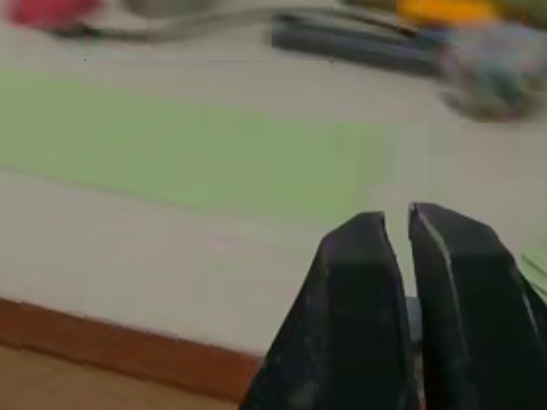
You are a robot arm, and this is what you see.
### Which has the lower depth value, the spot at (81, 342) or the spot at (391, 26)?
spot at (81, 342)

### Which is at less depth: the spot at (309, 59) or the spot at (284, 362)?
spot at (284, 362)

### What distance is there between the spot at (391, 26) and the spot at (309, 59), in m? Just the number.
0.068

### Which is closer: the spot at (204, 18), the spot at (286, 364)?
spot at (286, 364)

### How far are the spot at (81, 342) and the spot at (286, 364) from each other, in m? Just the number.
0.195

